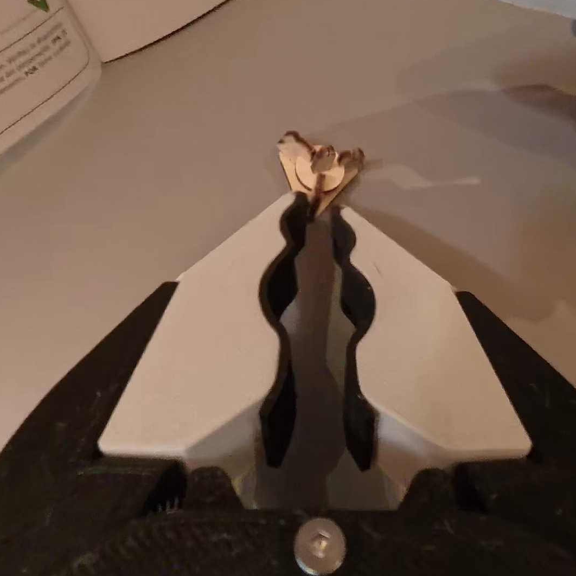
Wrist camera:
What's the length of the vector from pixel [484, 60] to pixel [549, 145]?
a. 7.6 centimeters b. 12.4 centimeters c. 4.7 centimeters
c. 4.7 centimeters

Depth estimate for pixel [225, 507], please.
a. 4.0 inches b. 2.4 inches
b. 2.4 inches

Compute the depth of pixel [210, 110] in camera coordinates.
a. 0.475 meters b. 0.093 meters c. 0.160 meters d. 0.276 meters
c. 0.160 meters

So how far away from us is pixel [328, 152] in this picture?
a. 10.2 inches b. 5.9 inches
b. 5.9 inches

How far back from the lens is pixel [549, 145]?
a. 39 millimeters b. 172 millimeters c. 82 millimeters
b. 172 millimeters

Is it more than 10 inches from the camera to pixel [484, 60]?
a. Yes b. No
b. No

